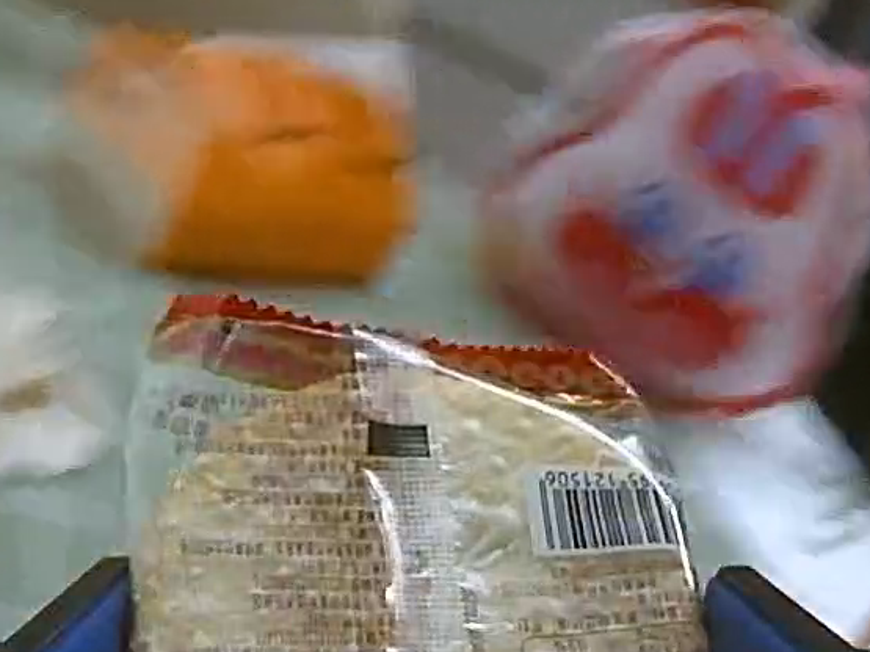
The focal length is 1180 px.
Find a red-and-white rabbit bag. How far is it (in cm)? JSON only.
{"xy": [692, 210], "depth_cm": 61.0}
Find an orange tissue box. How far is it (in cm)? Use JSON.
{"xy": [203, 154], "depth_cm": 45.0}
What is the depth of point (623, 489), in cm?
14.3
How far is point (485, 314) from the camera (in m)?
0.624
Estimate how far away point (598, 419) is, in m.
0.152
